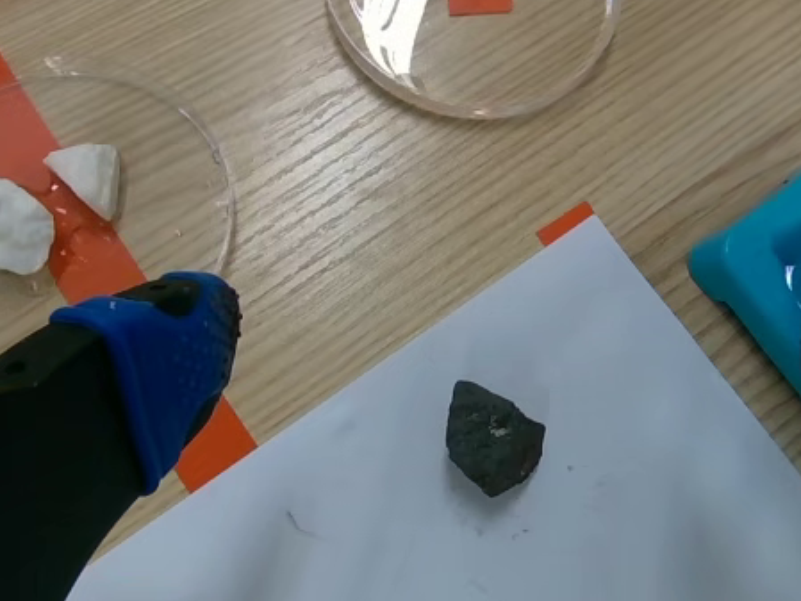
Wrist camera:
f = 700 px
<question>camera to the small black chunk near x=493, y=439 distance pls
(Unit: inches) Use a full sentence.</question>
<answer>The small black chunk near x=493, y=439 lies at roughly 6.7 in from the camera.</answer>
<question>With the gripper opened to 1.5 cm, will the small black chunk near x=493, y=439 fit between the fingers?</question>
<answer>No.</answer>
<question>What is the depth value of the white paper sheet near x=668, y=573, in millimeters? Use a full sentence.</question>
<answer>The camera is separated from the white paper sheet near x=668, y=573 by 183 mm.</answer>
